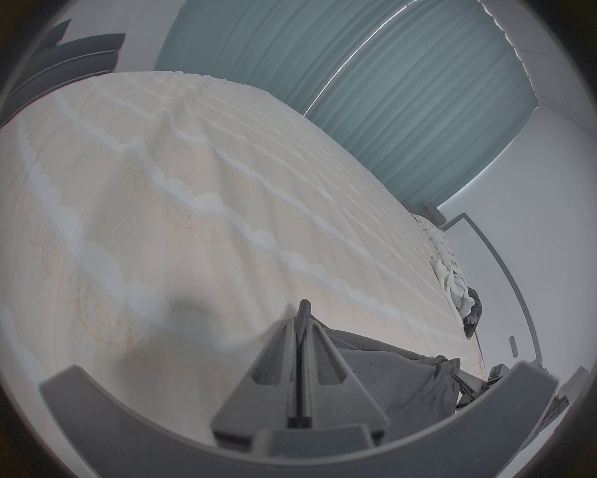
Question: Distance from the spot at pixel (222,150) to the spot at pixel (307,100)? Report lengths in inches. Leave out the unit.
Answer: 53

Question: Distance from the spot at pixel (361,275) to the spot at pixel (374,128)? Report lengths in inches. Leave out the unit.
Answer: 58

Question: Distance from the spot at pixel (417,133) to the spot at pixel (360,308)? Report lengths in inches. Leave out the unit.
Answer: 65

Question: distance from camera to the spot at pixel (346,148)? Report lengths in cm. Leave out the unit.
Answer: 127

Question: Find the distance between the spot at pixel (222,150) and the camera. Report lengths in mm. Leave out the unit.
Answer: 158

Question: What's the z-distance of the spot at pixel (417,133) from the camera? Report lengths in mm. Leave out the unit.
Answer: 1039

